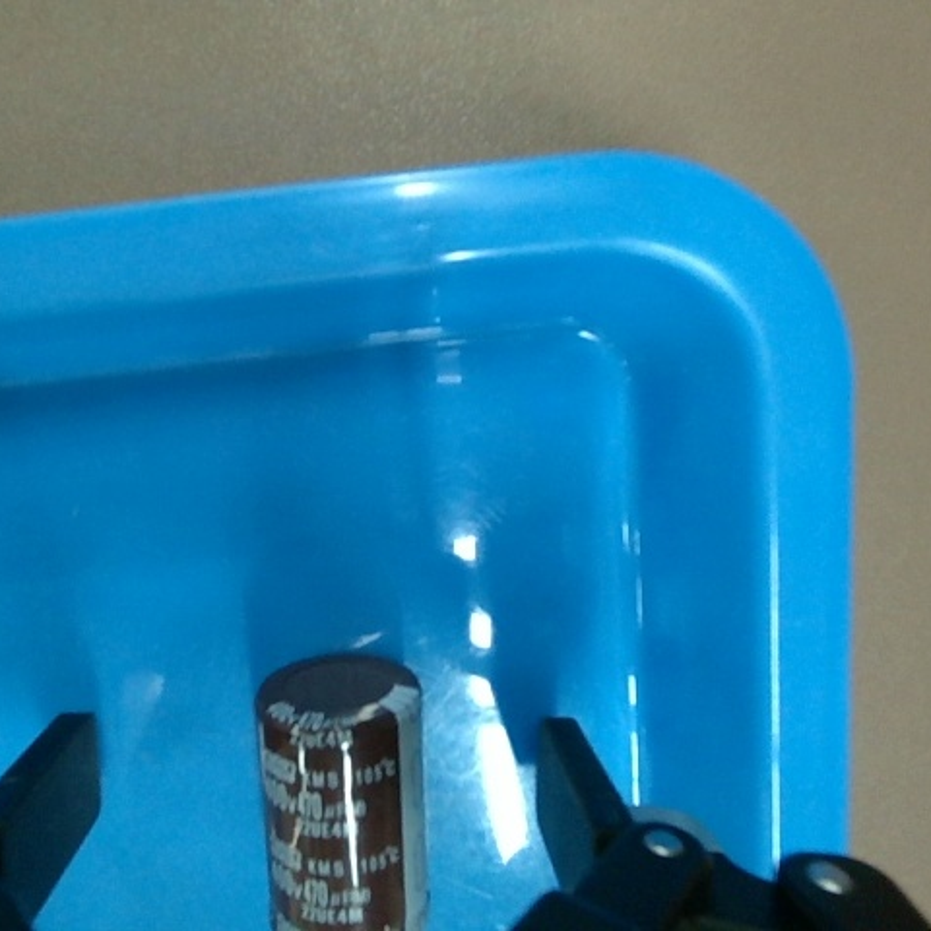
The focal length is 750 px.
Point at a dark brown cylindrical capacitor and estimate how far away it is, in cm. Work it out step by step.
Pixel: (340, 716)
Endpoints: (263, 796), (422, 790)
Size in pixels = √((422 - 263)² + (796 - 790)²) = 159 px
Physical size ≈ 2.8 cm
Distance = focal length · physical size / size in pixels = 750 · 2.8 / 159 = 13.2 cm
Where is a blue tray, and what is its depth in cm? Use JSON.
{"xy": [495, 425], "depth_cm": 14.0}
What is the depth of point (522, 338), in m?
0.137
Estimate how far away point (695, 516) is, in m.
0.130
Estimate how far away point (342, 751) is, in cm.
12.4
